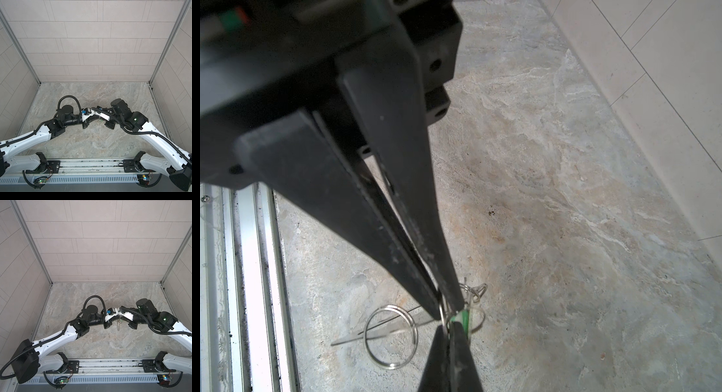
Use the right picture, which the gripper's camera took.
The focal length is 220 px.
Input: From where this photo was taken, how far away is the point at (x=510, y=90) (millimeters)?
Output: ~510 millimeters
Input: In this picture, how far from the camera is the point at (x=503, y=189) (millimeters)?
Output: ~410 millimeters
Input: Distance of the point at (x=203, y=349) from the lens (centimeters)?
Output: ~22.7 centimeters
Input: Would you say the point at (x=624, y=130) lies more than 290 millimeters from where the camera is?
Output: yes
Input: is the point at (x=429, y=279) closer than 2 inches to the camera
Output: no
